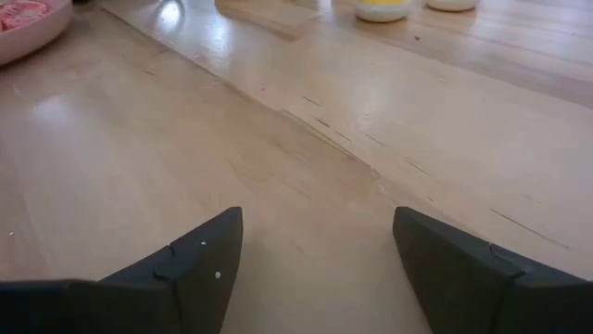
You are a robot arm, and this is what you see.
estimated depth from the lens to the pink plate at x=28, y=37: 26 centimeters.
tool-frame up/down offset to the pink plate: Up: 7 centimeters.
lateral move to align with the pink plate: Left: 24 centimeters.
